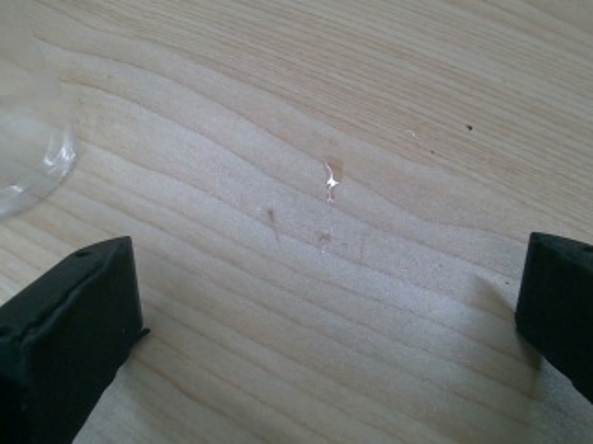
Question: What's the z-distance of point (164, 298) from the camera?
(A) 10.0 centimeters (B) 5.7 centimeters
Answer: A

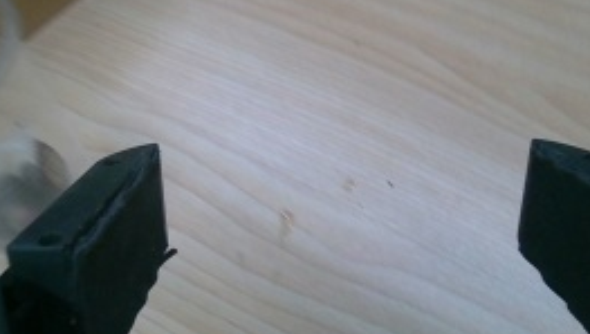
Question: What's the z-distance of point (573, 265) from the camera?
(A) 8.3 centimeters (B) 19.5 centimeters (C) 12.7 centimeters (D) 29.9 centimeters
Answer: A

